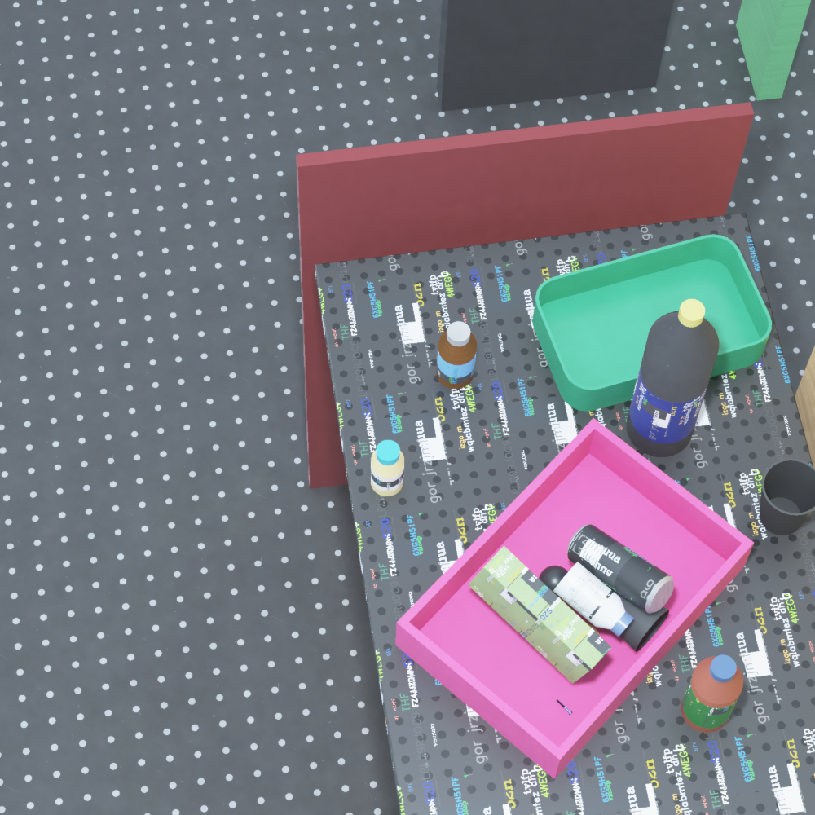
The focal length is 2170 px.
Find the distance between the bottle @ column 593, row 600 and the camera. 8.7 feet
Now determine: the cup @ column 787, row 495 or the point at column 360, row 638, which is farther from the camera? the point at column 360, row 638
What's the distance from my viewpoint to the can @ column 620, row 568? 8.7 feet
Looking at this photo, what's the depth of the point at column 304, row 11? 14.0 feet
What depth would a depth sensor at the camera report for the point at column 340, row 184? 9.7 feet
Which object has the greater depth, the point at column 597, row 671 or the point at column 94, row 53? the point at column 94, row 53
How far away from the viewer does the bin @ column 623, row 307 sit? 9.7 feet
